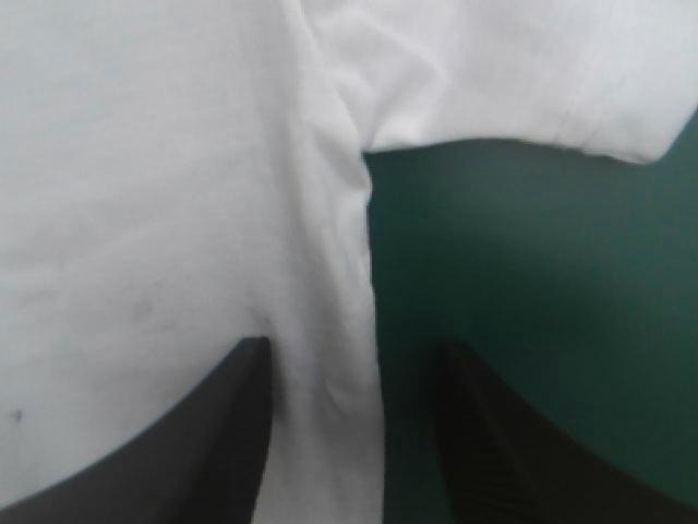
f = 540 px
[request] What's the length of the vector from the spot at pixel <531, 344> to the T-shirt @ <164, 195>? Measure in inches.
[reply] 3.4 inches.
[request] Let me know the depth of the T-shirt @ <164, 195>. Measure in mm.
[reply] 117 millimeters.
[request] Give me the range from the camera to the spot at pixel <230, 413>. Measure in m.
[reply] 0.087 meters.
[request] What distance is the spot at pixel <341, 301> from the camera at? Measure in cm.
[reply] 11.9 centimeters.
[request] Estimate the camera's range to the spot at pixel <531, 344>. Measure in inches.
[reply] 4.8 inches.
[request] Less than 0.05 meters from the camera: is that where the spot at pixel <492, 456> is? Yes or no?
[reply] No.
